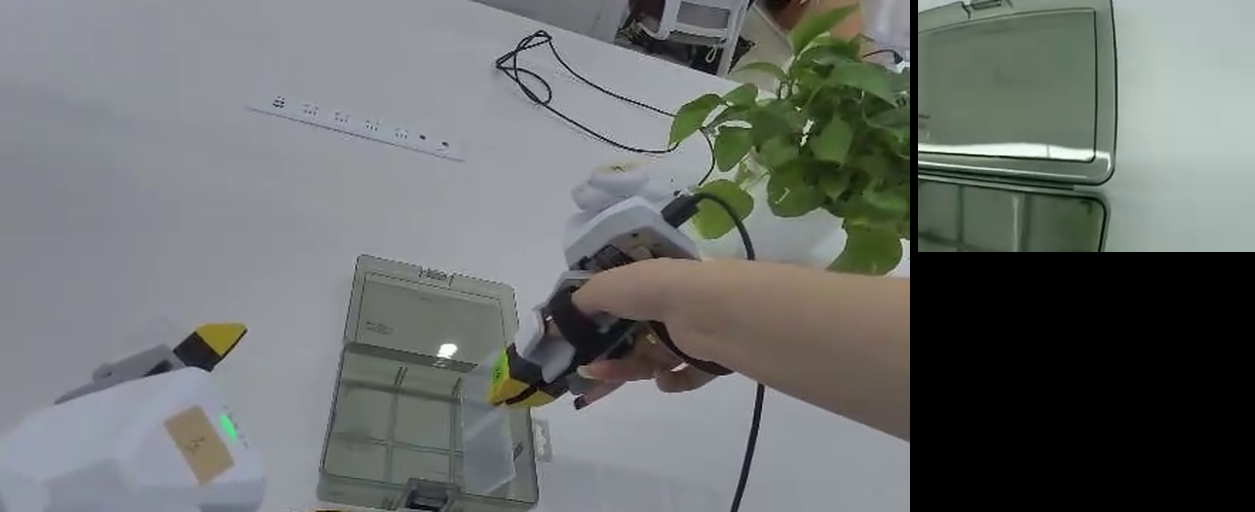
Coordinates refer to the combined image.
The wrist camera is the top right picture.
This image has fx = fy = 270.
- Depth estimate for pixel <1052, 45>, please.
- 15 centimeters
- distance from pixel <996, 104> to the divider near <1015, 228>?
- 8 centimeters
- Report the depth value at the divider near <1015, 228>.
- 17 centimeters
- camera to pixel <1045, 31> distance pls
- 16 centimeters
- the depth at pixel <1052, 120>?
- 15 centimeters
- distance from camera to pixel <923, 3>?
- 20 centimeters
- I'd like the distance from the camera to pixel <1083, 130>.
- 15 centimeters
